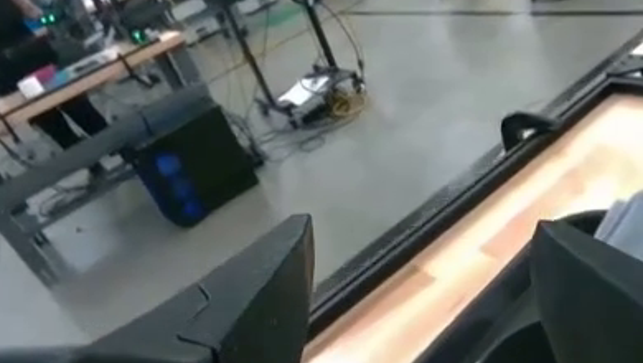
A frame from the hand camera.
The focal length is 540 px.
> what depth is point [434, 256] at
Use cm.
around 58.5 centimeters
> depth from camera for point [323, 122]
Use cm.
around 340.2 centimeters
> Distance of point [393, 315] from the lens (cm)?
around 53.5 centimeters
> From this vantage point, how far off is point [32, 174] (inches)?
around 110.3 inches
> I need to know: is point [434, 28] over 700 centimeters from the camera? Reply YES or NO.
NO
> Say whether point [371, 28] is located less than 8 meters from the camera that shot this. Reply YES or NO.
YES
